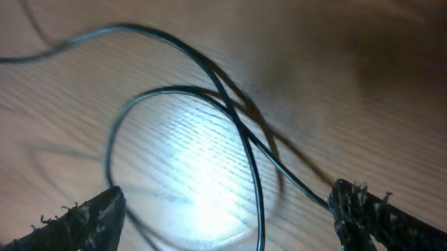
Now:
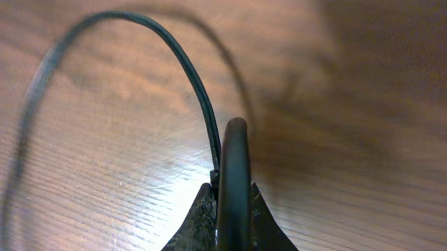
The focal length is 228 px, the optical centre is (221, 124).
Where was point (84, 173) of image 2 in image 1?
out of view
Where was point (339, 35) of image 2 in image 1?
out of view
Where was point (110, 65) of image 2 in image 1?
out of view
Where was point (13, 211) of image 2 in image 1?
out of view
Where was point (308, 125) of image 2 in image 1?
out of view
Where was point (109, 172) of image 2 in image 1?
out of view
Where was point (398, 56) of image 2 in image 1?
out of view
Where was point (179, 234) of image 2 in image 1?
on the gripper
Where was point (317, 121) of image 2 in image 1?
out of view
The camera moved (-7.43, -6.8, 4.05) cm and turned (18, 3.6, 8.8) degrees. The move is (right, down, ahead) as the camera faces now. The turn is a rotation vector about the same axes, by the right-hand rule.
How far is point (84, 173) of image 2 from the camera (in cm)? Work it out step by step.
Same point in image 1: out of view, so can't triangulate
Depth ~ 15.2 cm
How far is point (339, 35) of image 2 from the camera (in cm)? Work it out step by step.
Same point in image 1: out of view, so can't triangulate
Depth ~ 12.5 cm
